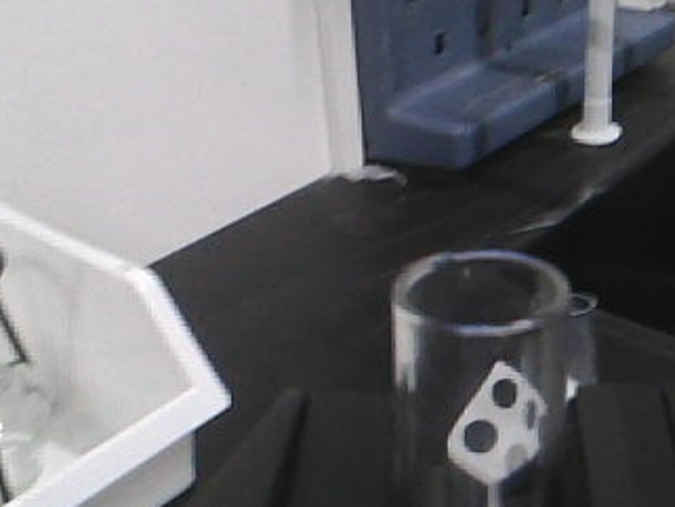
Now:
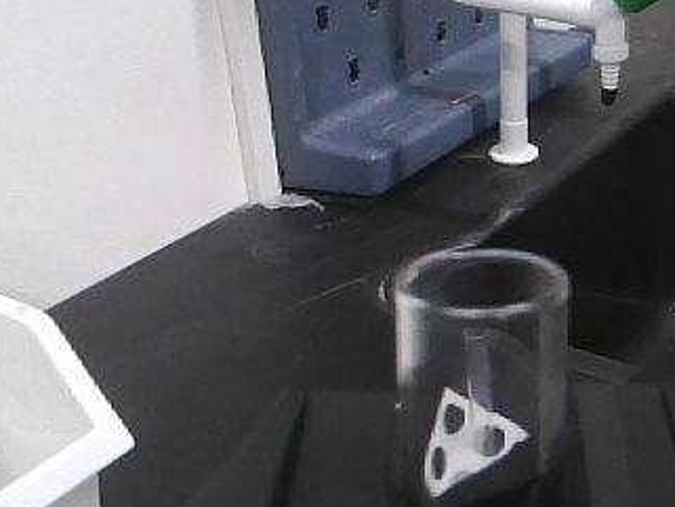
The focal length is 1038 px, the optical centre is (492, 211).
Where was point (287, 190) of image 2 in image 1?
[370, 161]
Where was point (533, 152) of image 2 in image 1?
[614, 132]
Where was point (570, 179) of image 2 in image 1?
[650, 163]
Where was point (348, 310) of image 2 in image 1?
hidden
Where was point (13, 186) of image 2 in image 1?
[112, 146]
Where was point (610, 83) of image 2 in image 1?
out of view
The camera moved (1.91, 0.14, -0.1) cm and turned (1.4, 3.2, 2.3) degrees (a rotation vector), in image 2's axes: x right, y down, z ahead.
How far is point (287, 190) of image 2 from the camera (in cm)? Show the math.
Same point in image 1: (370, 161)
Lens distortion: small
With the camera's turn undone = (370, 161) rotated by (-1.4, -3.2, -2.3) degrees = (309, 192)
Parallax in x = 309 − 287 = 22 px
Pixels from centre = 309 − 492 = -183 px
Depth = (focal length × move right − pixels from centre × move ahead) / parallax = (1038 × 1.91 − (-183) × (-0.1)) / 22 = (1982.58 − 18.3) / 22 = 1964.28 / 22 = 89.3 cm
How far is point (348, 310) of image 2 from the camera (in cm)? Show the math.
Same point in image 1: hidden, so can't triangulate
Estimated depth ≈ 71.6 cm
